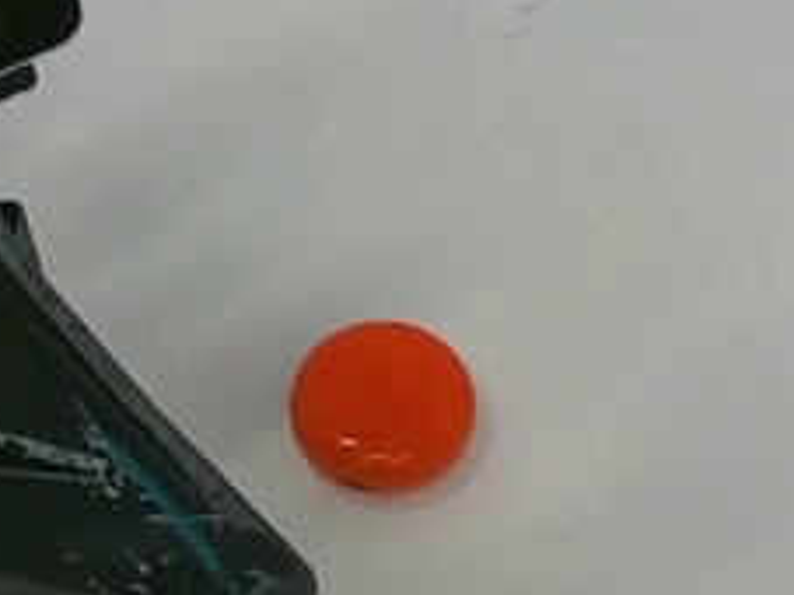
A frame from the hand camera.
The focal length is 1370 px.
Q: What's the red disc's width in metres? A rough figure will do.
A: Approx. 0.05m
